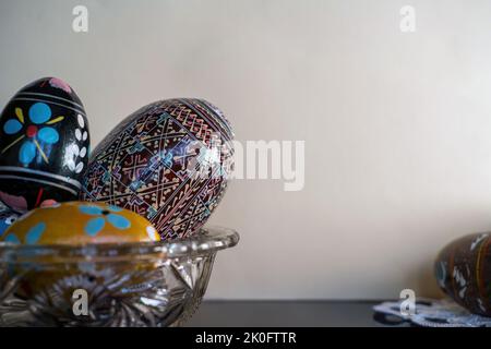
The decorated easter egg at pixel (165, 165) is how far from the camera?
A: 8 cm
B: 17 cm
C: 68 cm
D: 34 cm
D
Need the closer of the surface at (311, 295) and the surface at (199, 209) to the camera.
A: the surface at (311, 295)
B: the surface at (199, 209)
B
How far off is the surface at (199, 120) from whoever took this picture?
A: 35 cm
B: 73 cm
C: 51 cm
A
I'd like the distance from the camera to the surface at (265, 291).
A: 11 cm
B: 18 cm
C: 46 cm
D: 28 cm
C
Find the real distance, not the image one, between the decorated easter egg at pixel (165, 165) and the surface at (199, 209).
3 cm
The surface at (265, 291) from the surface at (311, 295), distance?
A: 5 cm
B: 3 cm
B
